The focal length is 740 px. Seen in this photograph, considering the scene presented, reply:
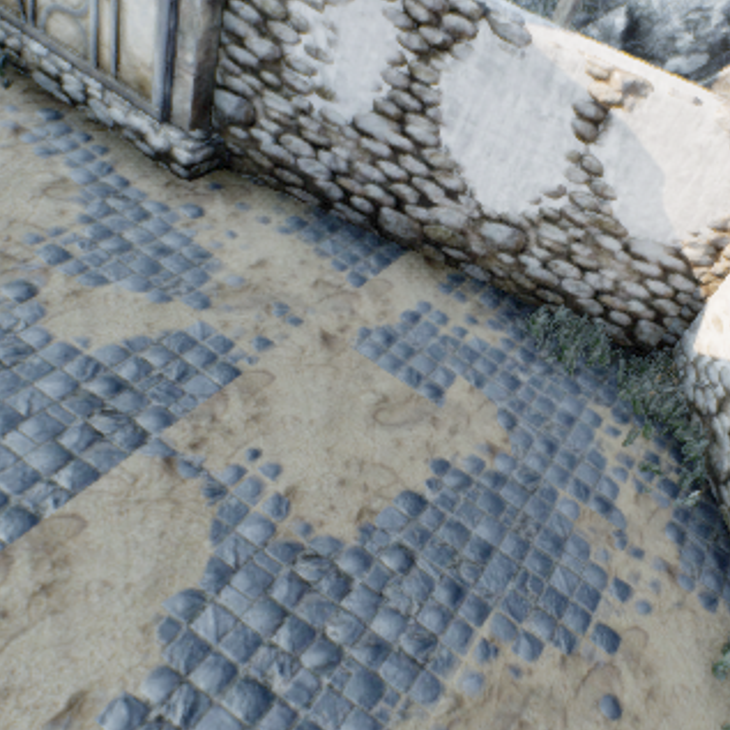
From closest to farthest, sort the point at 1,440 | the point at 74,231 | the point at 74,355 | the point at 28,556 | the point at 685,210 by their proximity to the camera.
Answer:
the point at 28,556 < the point at 1,440 < the point at 74,355 < the point at 685,210 < the point at 74,231

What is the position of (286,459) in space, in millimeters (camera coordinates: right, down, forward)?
(-596, 791, 6445)

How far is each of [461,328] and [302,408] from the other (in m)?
2.20

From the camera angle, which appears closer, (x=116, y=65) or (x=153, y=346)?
(x=153, y=346)

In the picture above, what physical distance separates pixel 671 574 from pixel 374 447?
118 inches

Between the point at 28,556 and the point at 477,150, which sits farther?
the point at 477,150

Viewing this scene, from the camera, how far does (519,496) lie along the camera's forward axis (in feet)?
22.0

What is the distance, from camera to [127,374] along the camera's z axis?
6703mm

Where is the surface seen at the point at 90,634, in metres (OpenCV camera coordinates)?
(-1.69, 1.73, 5.21)

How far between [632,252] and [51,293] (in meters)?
5.70

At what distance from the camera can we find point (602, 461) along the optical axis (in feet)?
23.7

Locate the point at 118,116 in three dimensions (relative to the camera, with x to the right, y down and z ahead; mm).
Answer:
(-2593, -2734, 8769)

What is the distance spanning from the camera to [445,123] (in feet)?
25.3

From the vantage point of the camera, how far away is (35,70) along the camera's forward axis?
30.0 feet

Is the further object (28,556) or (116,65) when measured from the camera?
(116,65)

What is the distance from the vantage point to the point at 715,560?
263 inches

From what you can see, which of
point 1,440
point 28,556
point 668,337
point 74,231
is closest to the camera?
point 28,556

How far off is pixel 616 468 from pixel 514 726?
289 centimetres

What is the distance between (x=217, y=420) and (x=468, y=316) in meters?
3.10

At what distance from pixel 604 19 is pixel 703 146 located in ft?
33.7

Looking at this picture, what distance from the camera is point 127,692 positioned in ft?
16.4

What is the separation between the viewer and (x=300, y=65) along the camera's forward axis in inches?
310

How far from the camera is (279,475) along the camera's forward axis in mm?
6324
